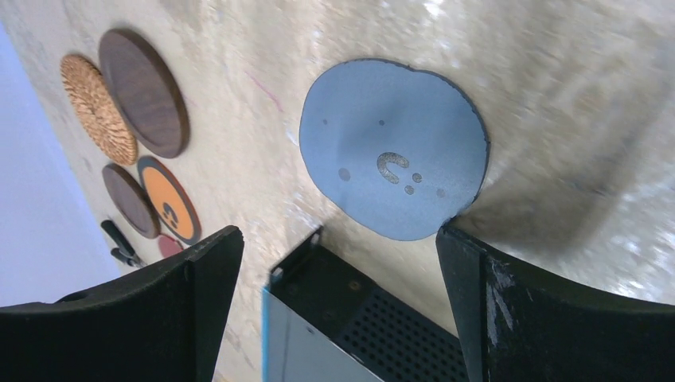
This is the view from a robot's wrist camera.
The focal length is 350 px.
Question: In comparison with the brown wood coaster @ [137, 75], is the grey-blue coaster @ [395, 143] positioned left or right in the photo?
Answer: right

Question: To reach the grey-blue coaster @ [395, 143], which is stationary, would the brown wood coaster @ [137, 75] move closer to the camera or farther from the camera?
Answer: closer

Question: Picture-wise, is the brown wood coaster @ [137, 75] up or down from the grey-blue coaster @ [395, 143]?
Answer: up

